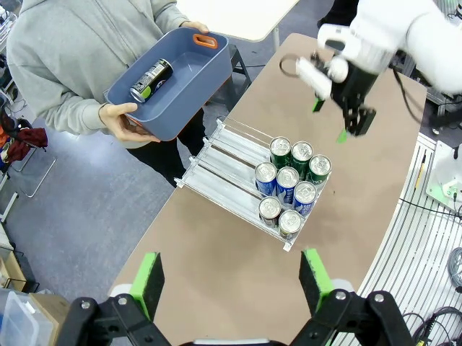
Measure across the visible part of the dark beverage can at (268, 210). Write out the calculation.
True span ≈ 4.9 cm
Endpoints: (258, 208), (279, 213)
Apparent span = √((279 - 258)² + (213 - 208)²) = 22 px
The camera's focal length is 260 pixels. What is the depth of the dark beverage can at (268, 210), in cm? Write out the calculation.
Depth = focal length · true span / apparent span = 260 · 4.9 / 22 = 57.9 cm
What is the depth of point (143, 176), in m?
1.853
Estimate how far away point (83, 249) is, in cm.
171.2
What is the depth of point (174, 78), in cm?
65.8
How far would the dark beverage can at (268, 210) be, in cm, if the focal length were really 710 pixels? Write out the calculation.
Depth = focal length · true span / apparent span = 710 · 4.9 / 22 = 158.1 cm
